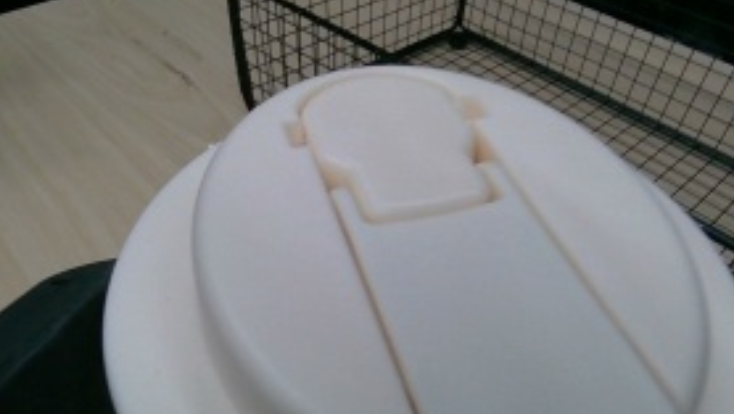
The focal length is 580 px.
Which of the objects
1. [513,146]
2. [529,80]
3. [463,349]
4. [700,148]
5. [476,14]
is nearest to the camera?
[463,349]

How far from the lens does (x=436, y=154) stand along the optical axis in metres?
0.08

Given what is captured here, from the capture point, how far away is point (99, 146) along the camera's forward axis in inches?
14.10

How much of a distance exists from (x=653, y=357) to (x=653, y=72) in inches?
17.24

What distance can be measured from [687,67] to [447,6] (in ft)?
0.66

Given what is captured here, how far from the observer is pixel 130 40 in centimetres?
45.8

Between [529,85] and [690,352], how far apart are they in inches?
15.09

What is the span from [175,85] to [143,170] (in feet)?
0.31

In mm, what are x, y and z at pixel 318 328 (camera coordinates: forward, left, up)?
(60, 5, -13)

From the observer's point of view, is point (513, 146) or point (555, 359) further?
point (513, 146)

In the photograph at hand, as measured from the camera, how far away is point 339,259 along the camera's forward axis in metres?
0.07

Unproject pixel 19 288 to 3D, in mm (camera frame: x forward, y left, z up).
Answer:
(274, 172, -40)

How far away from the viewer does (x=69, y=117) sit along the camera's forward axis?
0.38m

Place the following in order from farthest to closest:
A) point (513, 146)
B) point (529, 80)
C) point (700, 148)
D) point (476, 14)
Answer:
point (476, 14) > point (529, 80) > point (700, 148) > point (513, 146)

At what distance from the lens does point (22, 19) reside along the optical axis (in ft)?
1.56

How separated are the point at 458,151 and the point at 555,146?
0.60 inches

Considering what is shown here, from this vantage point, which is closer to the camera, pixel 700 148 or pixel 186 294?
pixel 186 294

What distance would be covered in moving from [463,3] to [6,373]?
0.50 metres

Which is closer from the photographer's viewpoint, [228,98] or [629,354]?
[629,354]

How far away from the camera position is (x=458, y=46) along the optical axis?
18.18 inches

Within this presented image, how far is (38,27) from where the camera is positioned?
1.534 feet

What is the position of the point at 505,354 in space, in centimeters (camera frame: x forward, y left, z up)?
(6.0, -1.4, -1.6)

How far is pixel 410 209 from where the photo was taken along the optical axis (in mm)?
71
